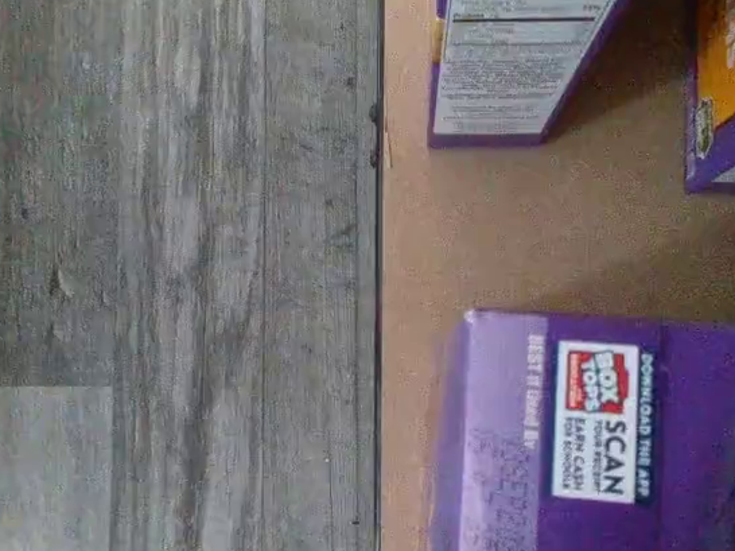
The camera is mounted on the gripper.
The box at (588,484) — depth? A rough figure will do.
Approximately 5 inches
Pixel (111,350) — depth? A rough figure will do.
Approximately 16 inches
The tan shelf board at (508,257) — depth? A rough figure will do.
Approximately 13 inches
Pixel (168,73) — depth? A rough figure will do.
Approximately 17 inches
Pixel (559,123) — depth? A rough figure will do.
Approximately 13 inches
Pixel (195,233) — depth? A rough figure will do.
Approximately 16 inches
